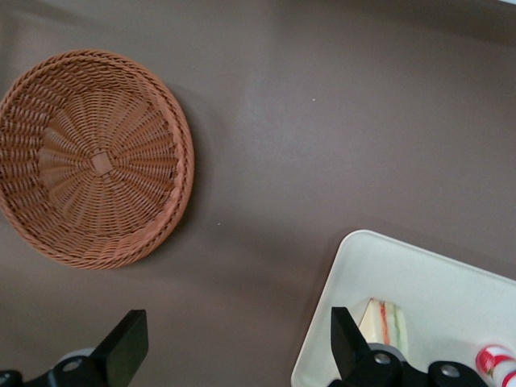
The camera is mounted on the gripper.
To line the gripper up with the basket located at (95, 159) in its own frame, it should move 23.1 cm to the left and 5.9 cm up.
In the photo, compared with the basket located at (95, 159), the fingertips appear lower.
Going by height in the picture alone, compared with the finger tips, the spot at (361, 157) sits higher.
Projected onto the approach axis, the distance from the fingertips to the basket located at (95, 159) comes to 31.5 cm.
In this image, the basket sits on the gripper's left.
